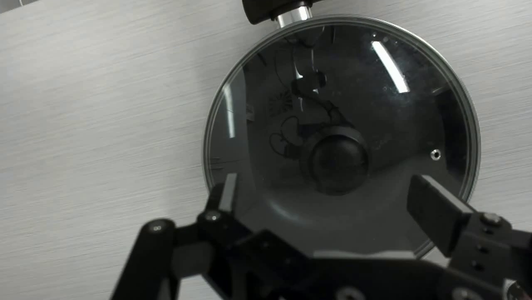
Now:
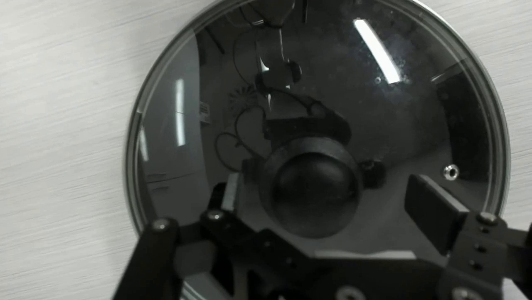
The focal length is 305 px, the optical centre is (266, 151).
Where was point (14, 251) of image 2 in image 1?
[96, 215]
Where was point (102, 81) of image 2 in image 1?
[173, 84]
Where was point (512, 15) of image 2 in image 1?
[499, 40]
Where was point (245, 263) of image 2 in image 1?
on the gripper
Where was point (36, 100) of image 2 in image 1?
[121, 97]
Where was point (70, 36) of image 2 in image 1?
[150, 49]
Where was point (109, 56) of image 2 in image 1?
[179, 65]
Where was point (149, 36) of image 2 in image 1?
[211, 50]
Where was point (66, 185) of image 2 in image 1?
[140, 164]
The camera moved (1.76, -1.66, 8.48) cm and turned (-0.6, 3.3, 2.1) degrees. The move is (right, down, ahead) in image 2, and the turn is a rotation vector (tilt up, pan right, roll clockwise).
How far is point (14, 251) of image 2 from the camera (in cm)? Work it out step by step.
Match in image 1: (96, 215)
Lens distortion: small
Without the rotation = (96, 215) rotated by (0.6, -3.3, -2.1) degrees = (75, 221)
Parallax in x = 75 - 14 = 61 px
Pixels from centre = 75 - 266 = -191 px
Depth = (focal length * move right - pixels from centre * move ahead) / parallax = (305 * 1.76 - (-191) * 8.48) / 61 = (536.8 - (-1619.68)) / 61 = 2156.48 / 61 = 35.4 cm
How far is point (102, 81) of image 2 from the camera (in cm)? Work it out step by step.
Match in image 1: (173, 84)
Lens distortion: small
Without the rotation = (173, 84) rotated by (0.6, -3.3, -2.1) degrees = (151, 83)
Parallax in x = 151 - 102 = 49 px
Pixels from centre = 151 - 266 = -115 px
Depth = (focal length * move right - pixels from centre * move ahead) / parallax = (305 * 1.76 - (-115) * 8.48) / 49 = (536.8 - (-975.2)) / 49 = 1512 / 49 = 30.9 cm
